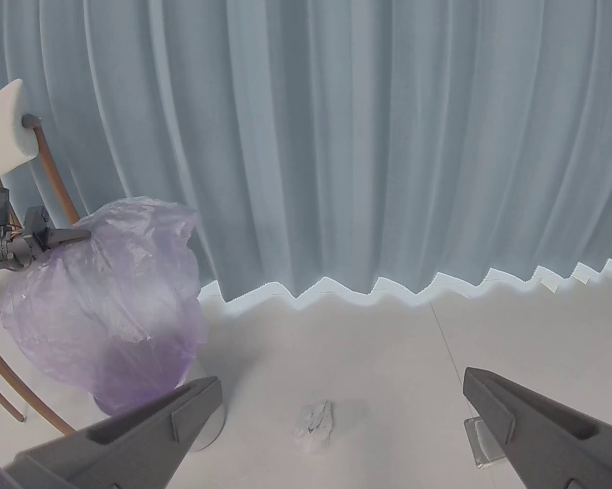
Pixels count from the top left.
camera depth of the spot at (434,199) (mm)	593
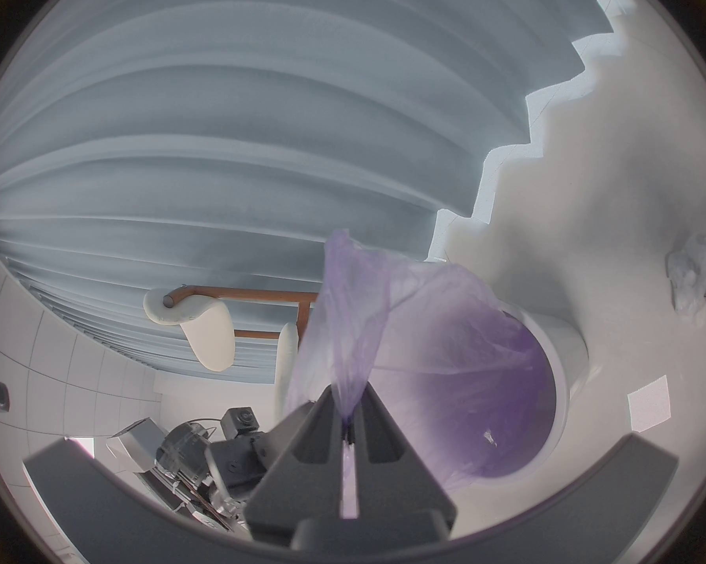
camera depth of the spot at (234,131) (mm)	259
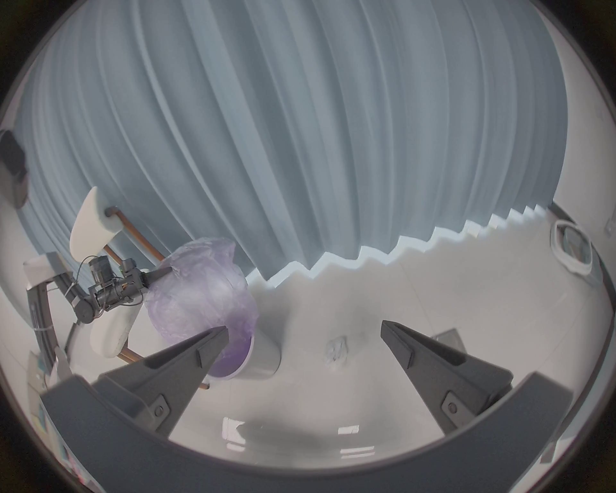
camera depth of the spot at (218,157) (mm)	466
